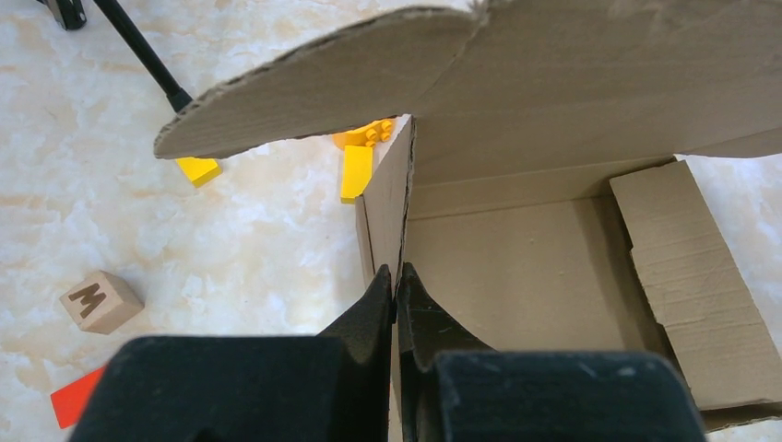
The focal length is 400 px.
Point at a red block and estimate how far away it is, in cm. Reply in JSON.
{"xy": [72, 396], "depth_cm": 25.4}
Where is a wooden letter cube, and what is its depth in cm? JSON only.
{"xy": [101, 303], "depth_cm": 26.3}
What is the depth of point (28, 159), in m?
0.325
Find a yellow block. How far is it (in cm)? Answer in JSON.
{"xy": [357, 170], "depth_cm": 33.6}
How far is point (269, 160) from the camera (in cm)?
34.6
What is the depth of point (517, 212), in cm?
32.5
